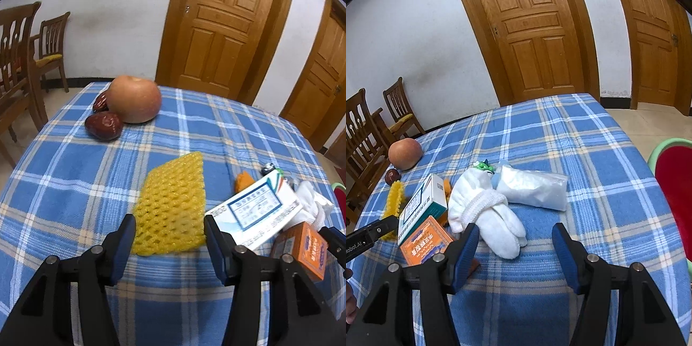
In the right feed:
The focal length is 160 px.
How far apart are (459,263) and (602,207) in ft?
0.42

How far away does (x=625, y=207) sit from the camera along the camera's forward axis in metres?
0.13

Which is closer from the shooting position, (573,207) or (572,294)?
(572,294)

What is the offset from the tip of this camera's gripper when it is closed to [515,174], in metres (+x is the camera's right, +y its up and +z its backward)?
(0.000, 0.045, -0.032)

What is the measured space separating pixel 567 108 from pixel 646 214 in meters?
0.24

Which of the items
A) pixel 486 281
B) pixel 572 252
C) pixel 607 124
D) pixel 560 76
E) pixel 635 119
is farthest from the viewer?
pixel 560 76

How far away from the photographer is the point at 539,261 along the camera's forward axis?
0.12 m

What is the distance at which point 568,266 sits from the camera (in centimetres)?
7.6

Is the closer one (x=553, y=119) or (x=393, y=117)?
(x=553, y=119)

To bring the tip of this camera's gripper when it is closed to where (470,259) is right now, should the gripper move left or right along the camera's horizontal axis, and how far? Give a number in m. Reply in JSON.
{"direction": "left", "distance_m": 0.028}

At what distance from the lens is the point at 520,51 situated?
129.8 cm

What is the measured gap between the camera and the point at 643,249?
0.318 feet

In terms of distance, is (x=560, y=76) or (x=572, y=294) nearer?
(x=572, y=294)

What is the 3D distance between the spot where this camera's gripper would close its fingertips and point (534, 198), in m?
0.04

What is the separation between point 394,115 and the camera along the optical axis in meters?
1.51

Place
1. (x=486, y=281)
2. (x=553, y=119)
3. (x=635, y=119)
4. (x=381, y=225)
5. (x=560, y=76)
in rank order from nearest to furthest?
(x=486, y=281), (x=381, y=225), (x=553, y=119), (x=635, y=119), (x=560, y=76)

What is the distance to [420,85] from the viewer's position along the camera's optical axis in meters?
1.35

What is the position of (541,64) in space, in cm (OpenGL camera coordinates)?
(22.9, 109.6, -137.8)

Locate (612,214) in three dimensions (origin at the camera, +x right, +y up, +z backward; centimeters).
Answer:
(8.7, -3.7, -13.0)

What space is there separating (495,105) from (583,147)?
1529mm

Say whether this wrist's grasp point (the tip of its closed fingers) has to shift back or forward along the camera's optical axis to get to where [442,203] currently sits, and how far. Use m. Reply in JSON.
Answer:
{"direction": "forward", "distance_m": 0.019}

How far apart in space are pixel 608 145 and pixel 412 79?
6.416ft

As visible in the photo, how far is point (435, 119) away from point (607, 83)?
1873 millimetres

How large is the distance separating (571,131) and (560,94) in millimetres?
1598

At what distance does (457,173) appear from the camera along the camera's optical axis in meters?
0.23

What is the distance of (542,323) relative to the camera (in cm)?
8.1

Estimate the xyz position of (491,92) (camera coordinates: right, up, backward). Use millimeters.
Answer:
(-261, 789, -1443)
